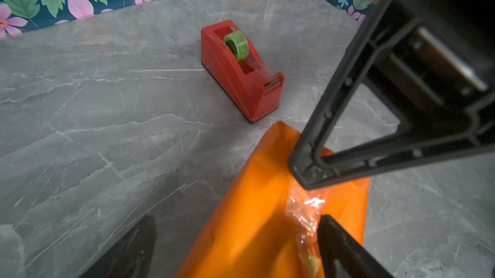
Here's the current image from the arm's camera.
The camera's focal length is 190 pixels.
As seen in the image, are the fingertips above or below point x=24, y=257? The fingertips appear above point x=24, y=257 in the image.
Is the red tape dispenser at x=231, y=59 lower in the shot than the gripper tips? No.
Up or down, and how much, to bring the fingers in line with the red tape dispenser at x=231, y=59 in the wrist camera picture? Looks like 3 cm up.
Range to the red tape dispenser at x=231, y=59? I'd say 28 cm.
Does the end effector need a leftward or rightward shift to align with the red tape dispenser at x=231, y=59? I'd say left.
